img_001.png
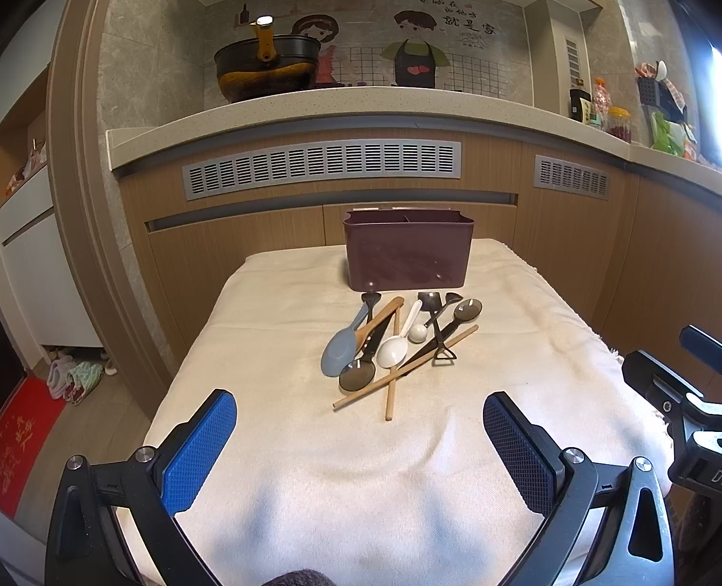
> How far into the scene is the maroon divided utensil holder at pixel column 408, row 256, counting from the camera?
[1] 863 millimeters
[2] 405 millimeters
2
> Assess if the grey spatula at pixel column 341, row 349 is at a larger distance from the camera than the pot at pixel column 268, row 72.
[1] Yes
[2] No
2
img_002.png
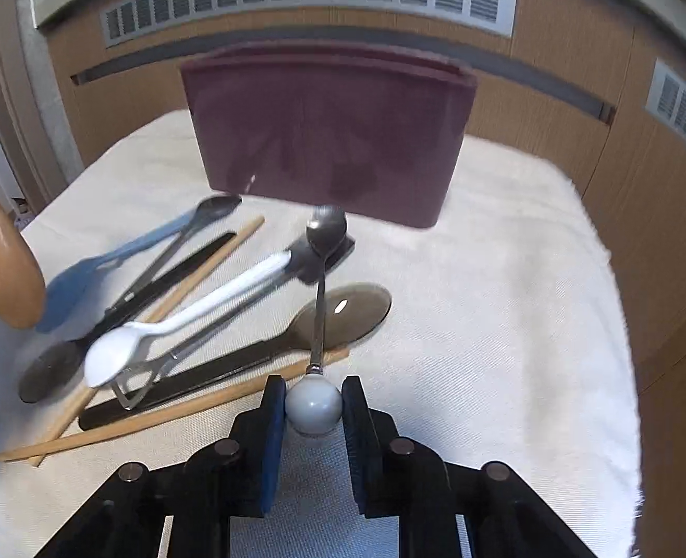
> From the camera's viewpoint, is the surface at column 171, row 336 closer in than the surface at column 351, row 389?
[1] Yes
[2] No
2
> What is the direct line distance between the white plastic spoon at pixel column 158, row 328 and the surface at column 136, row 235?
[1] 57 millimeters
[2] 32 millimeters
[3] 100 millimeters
3
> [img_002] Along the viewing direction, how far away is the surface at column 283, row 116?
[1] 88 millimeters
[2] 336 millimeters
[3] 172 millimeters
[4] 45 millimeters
3
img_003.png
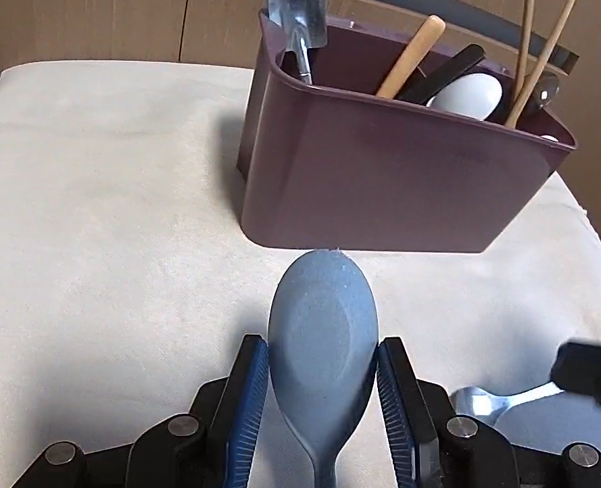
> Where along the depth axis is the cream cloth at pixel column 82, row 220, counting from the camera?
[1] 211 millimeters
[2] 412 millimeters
1
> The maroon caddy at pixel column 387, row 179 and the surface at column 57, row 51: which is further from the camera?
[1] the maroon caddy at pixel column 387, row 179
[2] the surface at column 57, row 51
2
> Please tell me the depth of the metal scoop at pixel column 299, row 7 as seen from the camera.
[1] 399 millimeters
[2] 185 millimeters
2
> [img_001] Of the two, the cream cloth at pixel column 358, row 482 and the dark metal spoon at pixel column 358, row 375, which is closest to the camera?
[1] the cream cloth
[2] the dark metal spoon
1
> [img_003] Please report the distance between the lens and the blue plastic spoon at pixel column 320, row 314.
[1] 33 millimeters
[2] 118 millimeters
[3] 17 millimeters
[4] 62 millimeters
2
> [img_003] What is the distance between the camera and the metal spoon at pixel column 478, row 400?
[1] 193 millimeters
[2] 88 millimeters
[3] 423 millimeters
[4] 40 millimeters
1
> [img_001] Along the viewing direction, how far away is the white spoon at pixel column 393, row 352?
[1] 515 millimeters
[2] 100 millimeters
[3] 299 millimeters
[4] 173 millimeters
3
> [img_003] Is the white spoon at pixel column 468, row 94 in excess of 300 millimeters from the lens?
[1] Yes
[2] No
2
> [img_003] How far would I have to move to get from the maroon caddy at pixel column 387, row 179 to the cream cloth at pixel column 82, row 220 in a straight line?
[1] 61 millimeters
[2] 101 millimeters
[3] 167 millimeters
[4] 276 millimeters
3
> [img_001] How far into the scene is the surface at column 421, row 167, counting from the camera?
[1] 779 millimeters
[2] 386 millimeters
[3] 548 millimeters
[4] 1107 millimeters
3
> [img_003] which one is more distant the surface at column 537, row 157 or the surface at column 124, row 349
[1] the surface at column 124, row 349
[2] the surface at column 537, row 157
2
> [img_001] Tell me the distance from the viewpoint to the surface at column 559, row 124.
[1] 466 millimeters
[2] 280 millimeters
1
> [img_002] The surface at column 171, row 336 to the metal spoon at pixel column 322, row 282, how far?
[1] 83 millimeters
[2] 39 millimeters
1
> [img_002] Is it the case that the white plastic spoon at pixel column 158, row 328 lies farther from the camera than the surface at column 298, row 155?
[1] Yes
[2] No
2
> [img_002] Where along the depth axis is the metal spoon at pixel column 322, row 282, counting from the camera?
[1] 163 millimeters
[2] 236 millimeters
1
